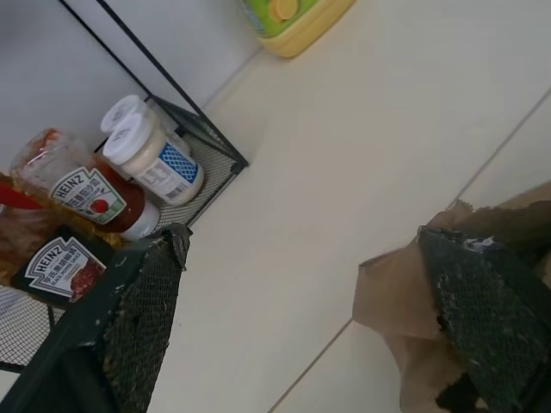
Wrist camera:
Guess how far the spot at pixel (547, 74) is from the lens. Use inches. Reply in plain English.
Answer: From the viewpoint of this photo, the spot at pixel (547, 74) is 9.5 in away.
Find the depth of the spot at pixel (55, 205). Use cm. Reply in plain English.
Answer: The camera sees the spot at pixel (55, 205) at a depth of 33.4 cm.
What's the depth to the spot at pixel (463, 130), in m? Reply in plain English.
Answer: Measured from the camera, the spot at pixel (463, 130) is 0.254 m away.
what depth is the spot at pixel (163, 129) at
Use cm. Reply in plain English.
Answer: The spot at pixel (163, 129) has a depth from the camera of 36.2 cm.
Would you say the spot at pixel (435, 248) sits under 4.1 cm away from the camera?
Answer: No.
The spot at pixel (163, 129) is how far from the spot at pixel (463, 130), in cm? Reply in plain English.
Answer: As the crow flies, the spot at pixel (463, 130) to the spot at pixel (163, 129) is 28.4 cm.
